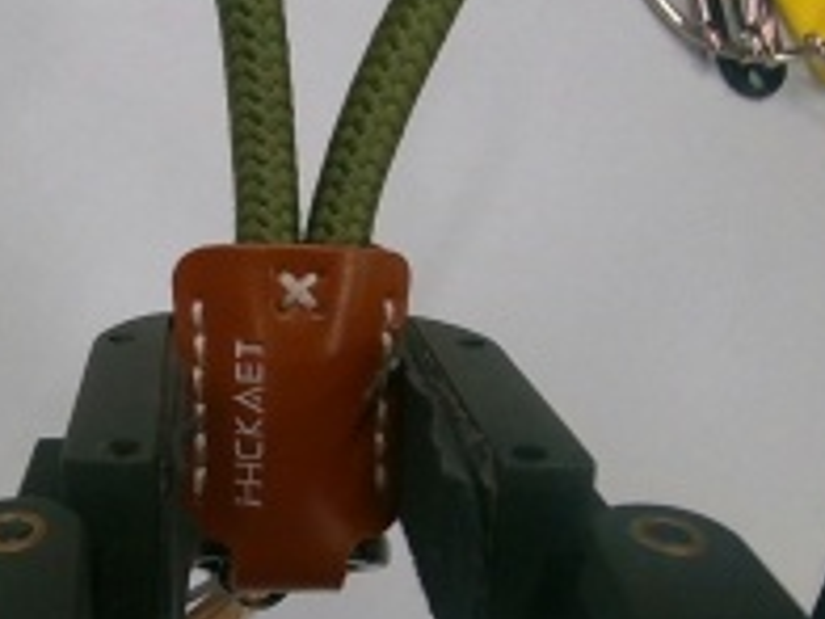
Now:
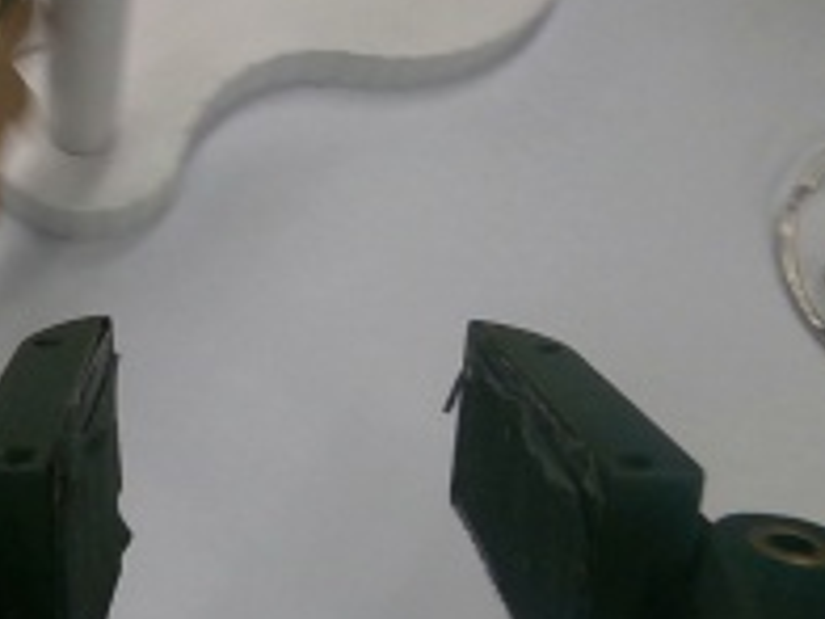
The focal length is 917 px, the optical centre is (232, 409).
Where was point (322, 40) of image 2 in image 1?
out of view
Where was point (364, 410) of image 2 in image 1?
[129, 103]
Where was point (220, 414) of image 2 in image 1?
out of view
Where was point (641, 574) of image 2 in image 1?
on the gripper
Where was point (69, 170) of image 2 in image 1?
out of view
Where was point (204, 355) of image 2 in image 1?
out of view
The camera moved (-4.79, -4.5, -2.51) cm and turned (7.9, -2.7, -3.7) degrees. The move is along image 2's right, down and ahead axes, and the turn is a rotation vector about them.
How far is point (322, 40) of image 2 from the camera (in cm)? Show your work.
In image 1: out of view, so can't triangulate
Depth by eye: about 28.0 cm
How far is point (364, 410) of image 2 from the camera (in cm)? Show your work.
In image 1: (129, 103)
Lens distortion: small
Without the rotation = (129, 103) rotated by (-7.9, 2.7, 3.7) degrees = (191, 235)
Disparity in y = 235 - 410 = -175 px
Pixels from centre = 235 - 409 = -174 px
Depth = (focal length * move down - pixels from centre * move ahead) / disparity = (917 * (-4.5) - (-174) * (-2.51)) / (-175) = (-4126.5 - 436.74) / (-175) = -4563.24 / (-175) = 26.1 cm
